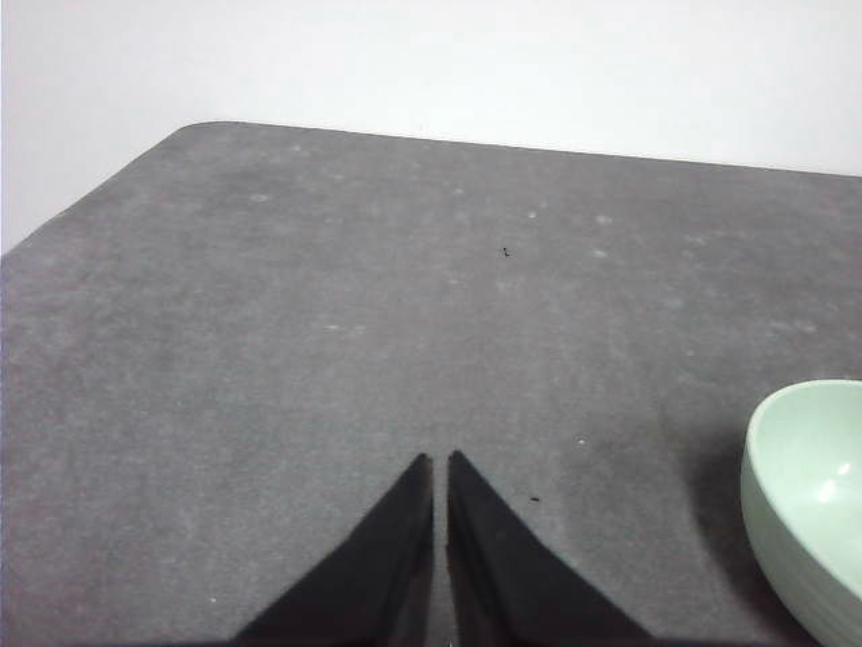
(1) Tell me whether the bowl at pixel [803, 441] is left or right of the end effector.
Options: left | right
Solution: right
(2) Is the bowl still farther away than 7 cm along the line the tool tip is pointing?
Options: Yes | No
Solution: Yes
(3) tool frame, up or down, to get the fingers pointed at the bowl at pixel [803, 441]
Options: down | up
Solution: down
